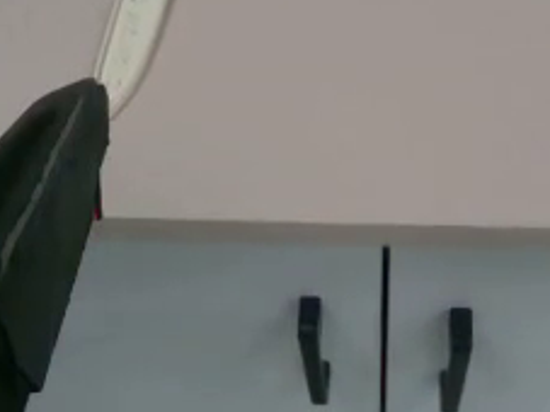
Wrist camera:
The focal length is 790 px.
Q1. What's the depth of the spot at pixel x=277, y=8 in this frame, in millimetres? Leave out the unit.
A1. 403

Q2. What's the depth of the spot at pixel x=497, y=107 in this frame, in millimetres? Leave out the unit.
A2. 359

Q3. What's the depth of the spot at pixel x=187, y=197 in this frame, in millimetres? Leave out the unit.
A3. 351

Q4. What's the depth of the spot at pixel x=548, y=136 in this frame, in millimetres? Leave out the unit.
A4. 347

